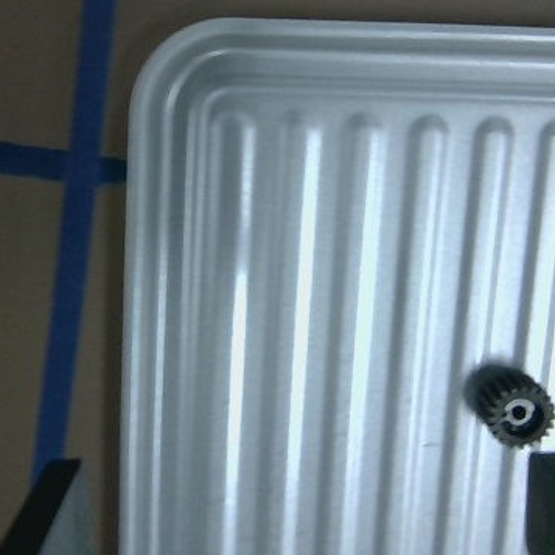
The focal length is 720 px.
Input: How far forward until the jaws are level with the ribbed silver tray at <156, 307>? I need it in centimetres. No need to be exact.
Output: 6 centimetres in the pointing direction.
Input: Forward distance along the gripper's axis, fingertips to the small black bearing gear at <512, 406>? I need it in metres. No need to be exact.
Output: 0.06 metres more.
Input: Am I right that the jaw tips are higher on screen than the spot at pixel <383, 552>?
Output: Yes.
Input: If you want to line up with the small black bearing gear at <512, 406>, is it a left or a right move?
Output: Right, as far as I can tell.
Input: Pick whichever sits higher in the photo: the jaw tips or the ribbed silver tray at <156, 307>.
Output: In the photo, the ribbed silver tray at <156, 307> appears higher than the jaw tips.
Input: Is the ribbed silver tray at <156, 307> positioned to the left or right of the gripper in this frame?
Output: Looks like left.
